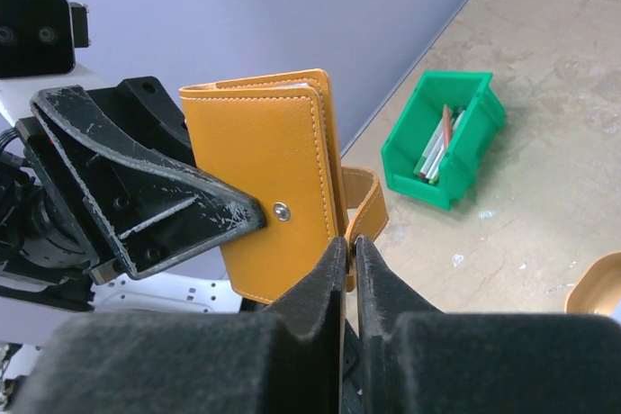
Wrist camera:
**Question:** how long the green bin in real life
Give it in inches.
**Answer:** Approximately 7.3 inches.

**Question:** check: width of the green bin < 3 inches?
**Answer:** No.

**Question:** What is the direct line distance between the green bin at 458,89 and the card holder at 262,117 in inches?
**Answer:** Approximately 18.1 inches.

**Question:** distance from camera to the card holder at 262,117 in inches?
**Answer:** Approximately 6.0 inches.

